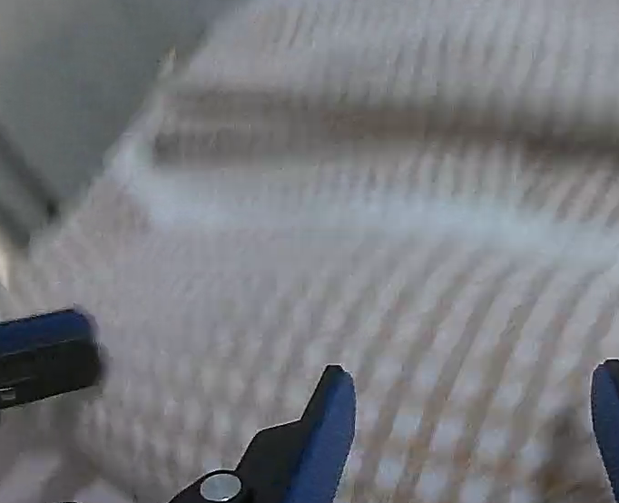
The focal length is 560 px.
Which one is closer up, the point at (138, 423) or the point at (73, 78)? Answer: the point at (138, 423)
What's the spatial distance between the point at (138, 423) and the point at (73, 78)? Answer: ~60.1 in
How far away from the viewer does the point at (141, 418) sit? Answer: ~8.0 in
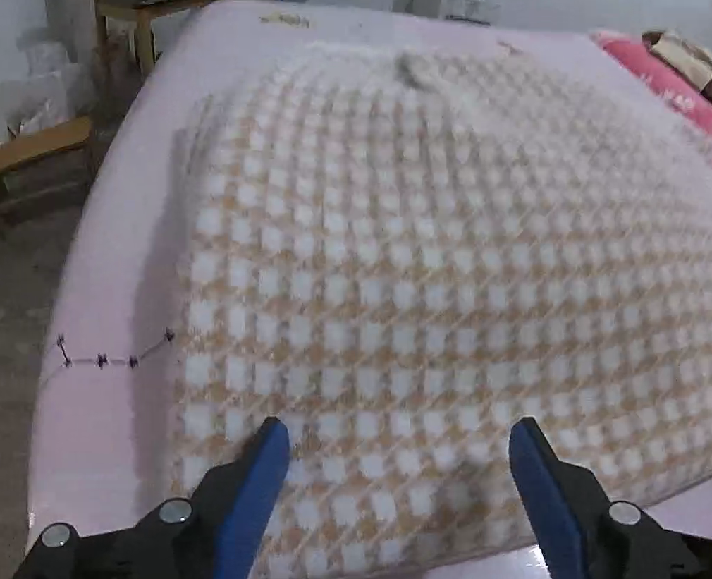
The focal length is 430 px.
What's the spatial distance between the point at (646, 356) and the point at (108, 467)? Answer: ~8.1 in
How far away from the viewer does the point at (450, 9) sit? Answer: ~53.2 in
